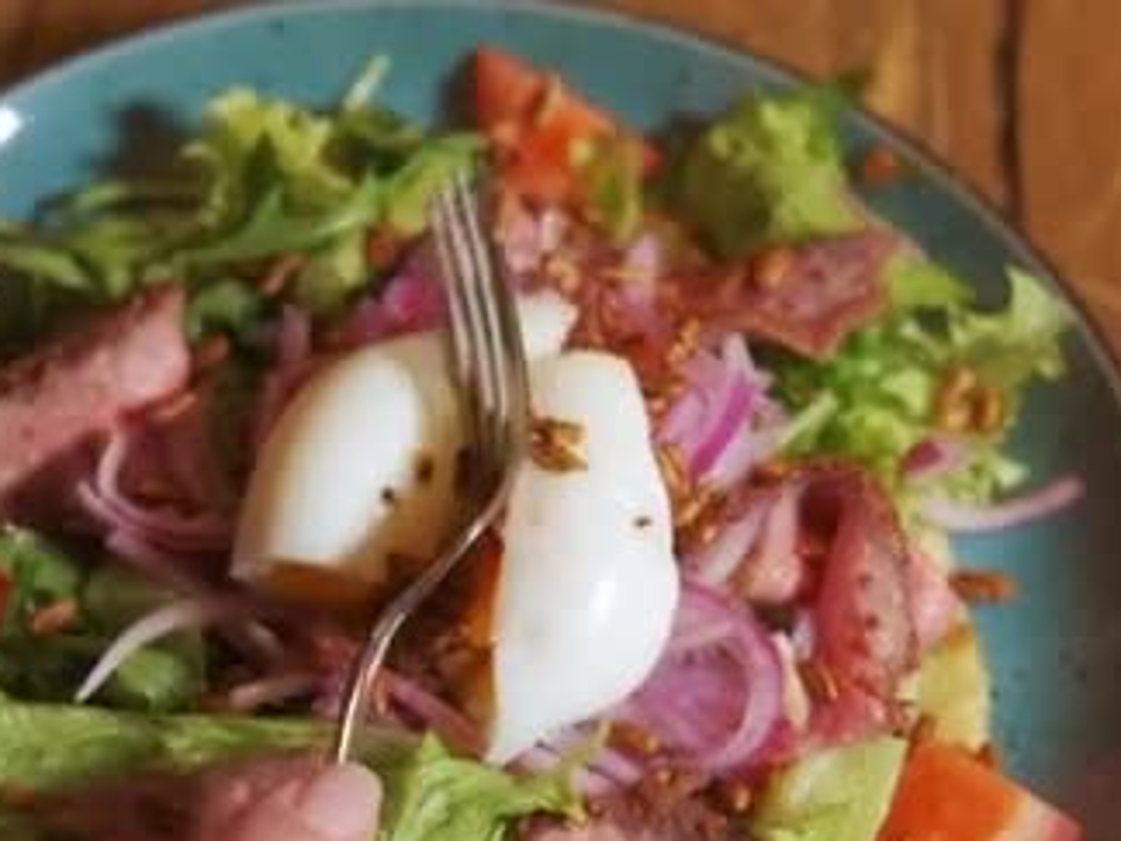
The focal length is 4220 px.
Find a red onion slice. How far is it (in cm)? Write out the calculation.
Position in the image: (714, 686)
Edges: (704, 770), (721, 593)
Apparent size = sqrt((721 - 704)**2 + (770 - 593)**2) = 178 px
Actual size ~ 3.0 cm
Depth = focal length * actual size / apparent size = 4220 * 3.0 / 178 = 71.1 cm
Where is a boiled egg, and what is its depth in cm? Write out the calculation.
Position in the image: (579, 558)
Edges: (551, 731), (610, 354)
Apparent size = sqrt((610 - 551)**2 + (731 - 354)**2) = 382 px
Actual size ~ 6.2 cm
Depth = focal length * actual size / apparent size = 4220 * 6.2 / 382 = 68.5 cm
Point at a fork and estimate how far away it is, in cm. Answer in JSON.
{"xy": [479, 465], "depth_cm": 70.0}
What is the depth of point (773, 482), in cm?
73.4
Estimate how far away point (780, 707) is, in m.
0.71
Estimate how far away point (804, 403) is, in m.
0.76
